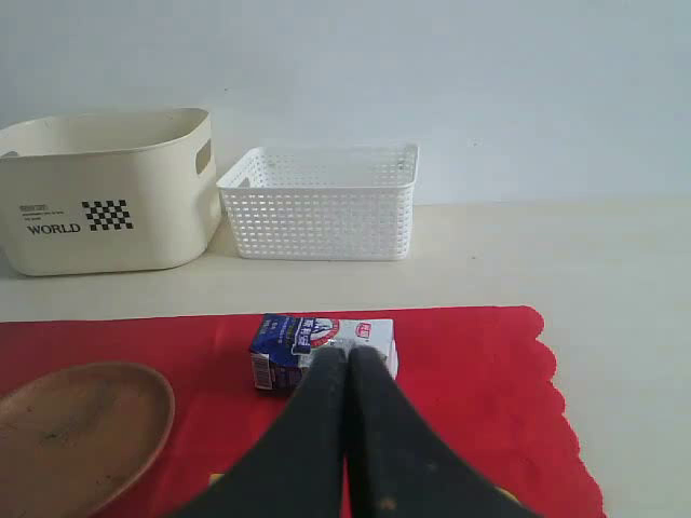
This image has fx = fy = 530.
Distance of the spot at (356, 468) from the lens? Measure in cm. Roughly is fine.
9 centimeters

Depth to the spot at (116, 377), please. Measure in cm. Roughly is fine.
41 centimeters

For this photo, is the spot at (350, 463) or the spot at (441, 226) closer to the camera?
the spot at (350, 463)

Let me check the distance from the spot at (371, 79) to the spot at (229, 173). Measure in cm. Roughly is fine.
20 centimeters

For this image, is the spot at (371, 79) less than 32 centimeters away from the camera? Return a boolean.
false

What's the camera depth reading for the spot at (229, 173)? Measure in cm. Roughly is fine.
60 centimeters

How far apart are the spot at (350, 463) and the spot at (441, 226) in real space, point to point? Measure in cm. Roughly is fine.
55 centimeters

